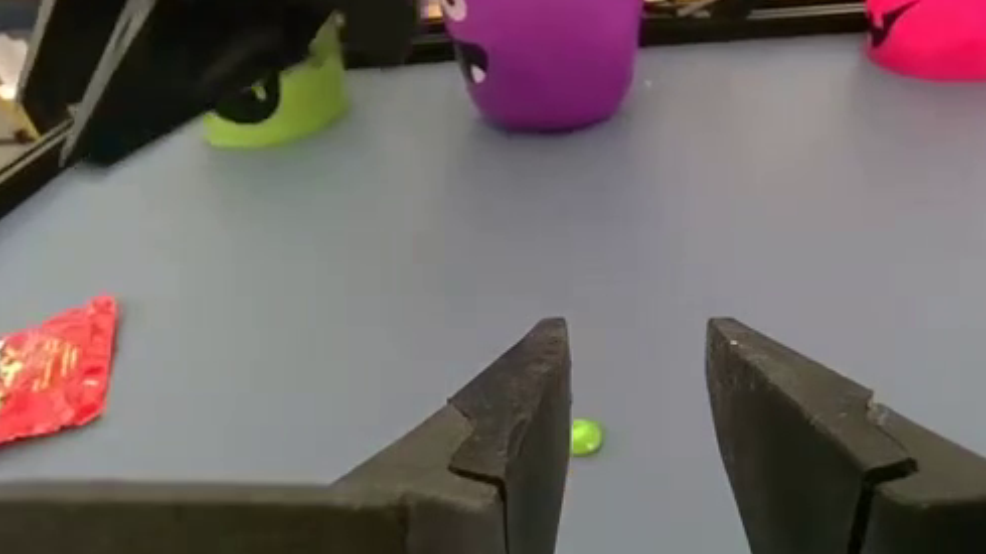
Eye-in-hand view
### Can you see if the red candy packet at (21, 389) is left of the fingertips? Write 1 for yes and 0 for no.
1

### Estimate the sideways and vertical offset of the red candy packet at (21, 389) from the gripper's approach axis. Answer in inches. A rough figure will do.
10 inches to the left, 4 inches down

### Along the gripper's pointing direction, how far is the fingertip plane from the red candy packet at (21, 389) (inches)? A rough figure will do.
Approximately 6 inches

